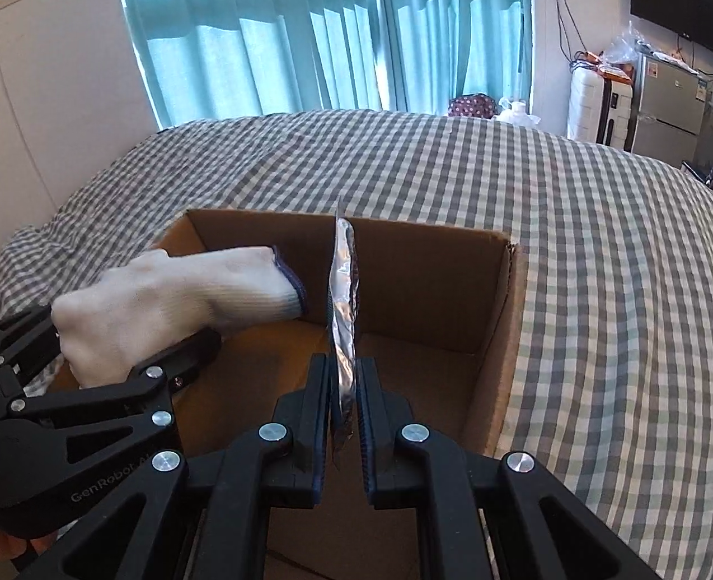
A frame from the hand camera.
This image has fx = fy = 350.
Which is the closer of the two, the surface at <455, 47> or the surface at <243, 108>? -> The surface at <243, 108>
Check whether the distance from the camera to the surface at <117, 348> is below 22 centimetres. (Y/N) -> Y
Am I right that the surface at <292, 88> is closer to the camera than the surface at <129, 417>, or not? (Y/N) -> N
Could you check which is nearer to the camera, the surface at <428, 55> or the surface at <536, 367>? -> The surface at <536, 367>
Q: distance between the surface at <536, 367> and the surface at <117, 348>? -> 24.8 centimetres
